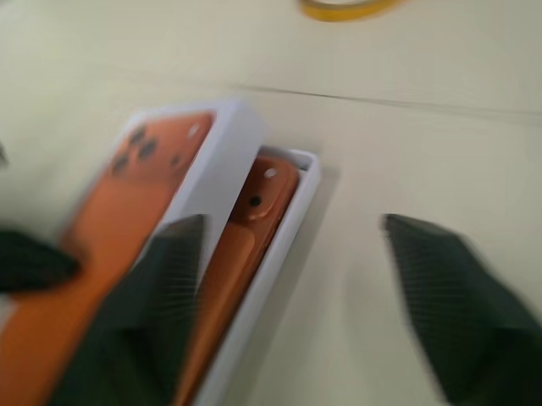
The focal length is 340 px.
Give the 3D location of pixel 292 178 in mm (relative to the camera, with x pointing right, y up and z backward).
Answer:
(13, 12, -171)

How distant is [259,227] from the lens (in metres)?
0.16

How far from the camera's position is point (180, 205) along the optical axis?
0.14 metres

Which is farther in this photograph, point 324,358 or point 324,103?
point 324,103

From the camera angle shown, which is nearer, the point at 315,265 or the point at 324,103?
the point at 315,265

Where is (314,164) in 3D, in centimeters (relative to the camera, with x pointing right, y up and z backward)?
(2.6, 2.1, -17.9)

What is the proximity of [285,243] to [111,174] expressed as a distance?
108mm

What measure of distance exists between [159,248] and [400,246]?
64mm

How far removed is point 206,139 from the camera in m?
0.16

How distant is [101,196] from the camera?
18.4 centimetres

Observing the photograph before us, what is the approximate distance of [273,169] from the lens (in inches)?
6.95

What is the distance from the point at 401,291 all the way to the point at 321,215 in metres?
0.10

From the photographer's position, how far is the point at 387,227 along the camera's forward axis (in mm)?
103

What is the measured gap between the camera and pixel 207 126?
0.541 feet

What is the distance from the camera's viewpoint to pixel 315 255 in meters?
0.17

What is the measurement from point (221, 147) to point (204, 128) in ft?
0.07

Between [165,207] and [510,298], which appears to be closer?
[510,298]
